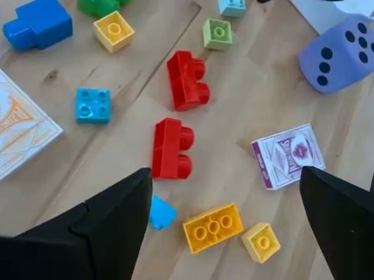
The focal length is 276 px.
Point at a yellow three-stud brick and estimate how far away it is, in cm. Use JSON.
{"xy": [214, 227], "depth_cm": 29.7}
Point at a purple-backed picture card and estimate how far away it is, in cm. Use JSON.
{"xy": [288, 154], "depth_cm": 35.5}
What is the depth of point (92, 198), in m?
0.08
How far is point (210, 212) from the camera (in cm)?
29.5
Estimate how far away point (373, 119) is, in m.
0.46
